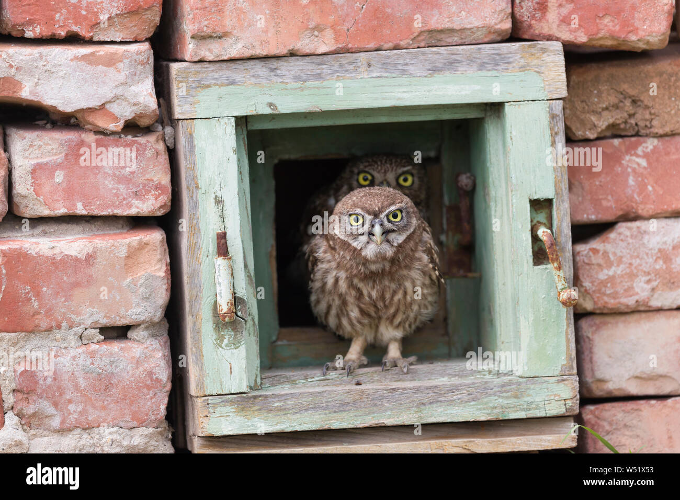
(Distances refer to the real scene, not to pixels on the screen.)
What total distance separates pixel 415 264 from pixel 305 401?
0.85m

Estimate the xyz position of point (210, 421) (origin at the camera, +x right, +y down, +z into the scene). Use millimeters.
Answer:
(-438, 579, 2412)

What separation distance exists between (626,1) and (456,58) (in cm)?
60

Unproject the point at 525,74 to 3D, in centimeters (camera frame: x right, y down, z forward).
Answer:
(62, -59, 239)

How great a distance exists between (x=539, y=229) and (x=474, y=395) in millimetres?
616

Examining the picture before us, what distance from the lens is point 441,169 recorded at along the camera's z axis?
10.4 feet

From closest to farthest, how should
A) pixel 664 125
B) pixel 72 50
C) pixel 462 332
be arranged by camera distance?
pixel 72 50 → pixel 664 125 → pixel 462 332

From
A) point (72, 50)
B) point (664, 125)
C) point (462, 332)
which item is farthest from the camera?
point (462, 332)

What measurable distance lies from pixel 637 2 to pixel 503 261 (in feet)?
3.21

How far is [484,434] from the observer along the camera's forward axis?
8.36ft

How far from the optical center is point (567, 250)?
2.46 meters

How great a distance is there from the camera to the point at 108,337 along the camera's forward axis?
241cm

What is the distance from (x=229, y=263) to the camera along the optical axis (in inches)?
91.9

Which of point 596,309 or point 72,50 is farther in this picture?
point 596,309

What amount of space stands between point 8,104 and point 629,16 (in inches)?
81.8

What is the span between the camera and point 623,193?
262 cm

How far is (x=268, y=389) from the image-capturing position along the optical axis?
251 cm

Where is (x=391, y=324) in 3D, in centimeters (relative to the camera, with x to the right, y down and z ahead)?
(22, 32, 305)

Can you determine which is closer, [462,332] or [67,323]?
[67,323]

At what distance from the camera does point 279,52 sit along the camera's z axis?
2324mm

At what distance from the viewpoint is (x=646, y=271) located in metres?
2.61
